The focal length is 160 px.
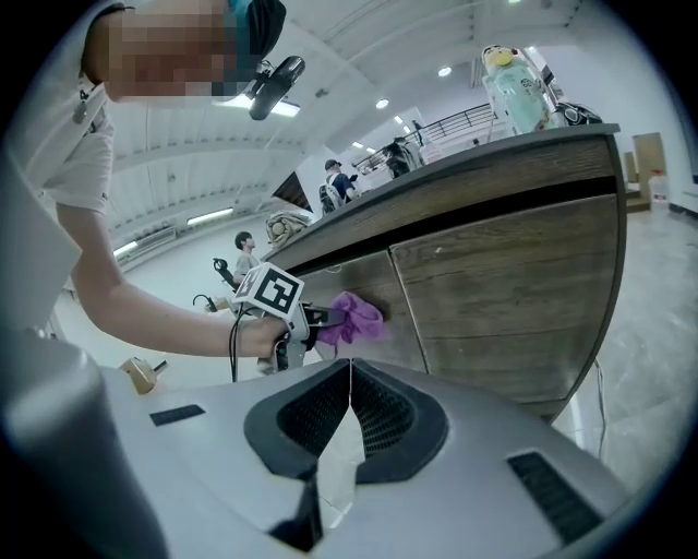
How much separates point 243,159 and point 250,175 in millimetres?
668

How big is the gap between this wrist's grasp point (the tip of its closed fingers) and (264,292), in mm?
150

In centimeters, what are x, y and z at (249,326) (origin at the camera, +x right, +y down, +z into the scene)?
(-14.5, 7.0, 21.1)

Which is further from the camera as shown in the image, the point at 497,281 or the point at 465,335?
the point at 465,335

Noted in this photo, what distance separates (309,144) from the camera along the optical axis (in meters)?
2.86

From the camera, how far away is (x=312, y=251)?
350 millimetres

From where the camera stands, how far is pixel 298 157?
308.2 centimetres

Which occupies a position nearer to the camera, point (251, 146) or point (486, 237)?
point (486, 237)

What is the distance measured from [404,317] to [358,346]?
0.18 metres

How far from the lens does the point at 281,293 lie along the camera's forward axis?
220mm

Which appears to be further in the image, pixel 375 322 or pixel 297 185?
pixel 297 185

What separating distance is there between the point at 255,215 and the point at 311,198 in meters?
2.45

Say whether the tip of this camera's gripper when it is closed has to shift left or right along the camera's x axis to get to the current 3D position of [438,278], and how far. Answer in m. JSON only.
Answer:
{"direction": "right", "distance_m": 0.147}

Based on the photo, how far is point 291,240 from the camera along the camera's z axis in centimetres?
36.1

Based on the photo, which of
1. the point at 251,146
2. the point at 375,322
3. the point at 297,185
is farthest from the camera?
the point at 297,185

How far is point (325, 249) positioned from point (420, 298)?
20.3 cm

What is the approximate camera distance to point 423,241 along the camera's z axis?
0.23 metres

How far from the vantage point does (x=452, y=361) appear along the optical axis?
29.6cm

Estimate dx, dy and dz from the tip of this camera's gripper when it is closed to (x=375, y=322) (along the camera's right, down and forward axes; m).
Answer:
(0.057, 0.034, 0.211)

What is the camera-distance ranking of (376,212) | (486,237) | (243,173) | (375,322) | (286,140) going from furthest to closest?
(243,173) → (286,140) → (375,322) → (376,212) → (486,237)

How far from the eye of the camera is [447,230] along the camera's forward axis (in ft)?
0.68

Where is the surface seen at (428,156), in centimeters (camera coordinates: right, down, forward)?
(25.9, -40.6, 44.6)

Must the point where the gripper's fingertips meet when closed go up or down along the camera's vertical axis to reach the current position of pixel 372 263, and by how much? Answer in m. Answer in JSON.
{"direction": "up", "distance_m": 0.080}

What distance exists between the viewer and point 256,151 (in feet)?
7.25

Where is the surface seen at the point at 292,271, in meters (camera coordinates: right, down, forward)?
(-0.155, -0.020, 0.433)

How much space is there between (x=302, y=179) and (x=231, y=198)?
177.1 centimetres

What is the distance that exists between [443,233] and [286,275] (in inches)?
9.18
